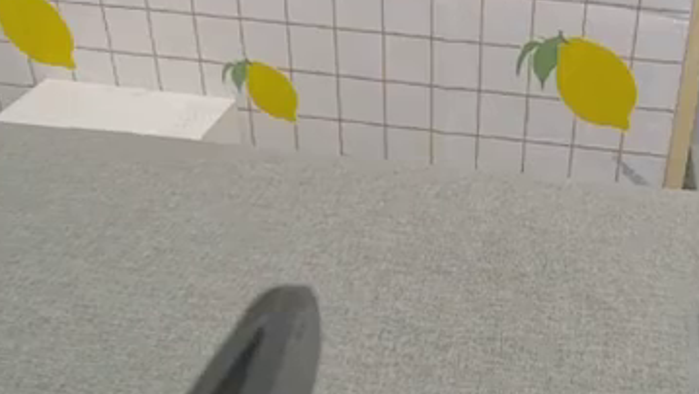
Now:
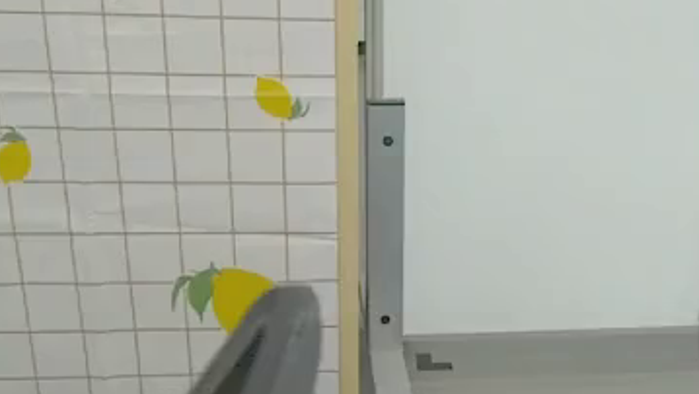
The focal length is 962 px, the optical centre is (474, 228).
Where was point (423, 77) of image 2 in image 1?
out of view
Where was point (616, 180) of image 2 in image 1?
out of view
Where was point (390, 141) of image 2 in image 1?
out of view
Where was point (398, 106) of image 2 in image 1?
out of view
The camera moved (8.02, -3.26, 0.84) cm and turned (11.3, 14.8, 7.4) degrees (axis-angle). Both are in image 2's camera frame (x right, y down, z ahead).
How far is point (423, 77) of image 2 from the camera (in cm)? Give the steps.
Match in image 1: out of view, so can't triangulate
Depth by eye ≈ 107.9 cm
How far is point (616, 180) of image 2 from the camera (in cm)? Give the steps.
Match in image 1: out of view, so can't triangulate
Depth by eye ≈ 115.5 cm
